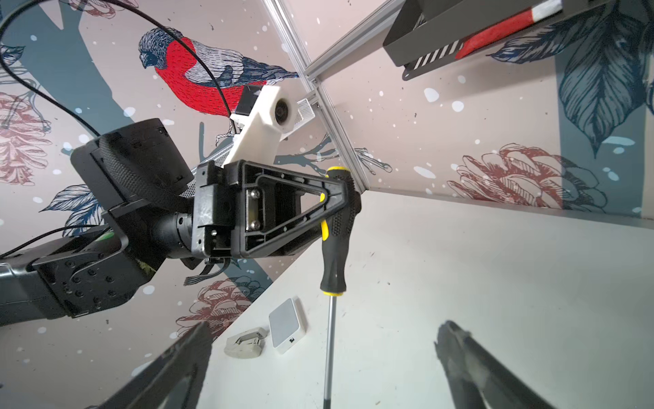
I need to move sideways to line up with the screwdriver at (x=336, y=240), and the move is 9 millimeters to the right.
The fingertips would draw even with the screwdriver at (x=336, y=240) after a forward move of 66 millimeters.
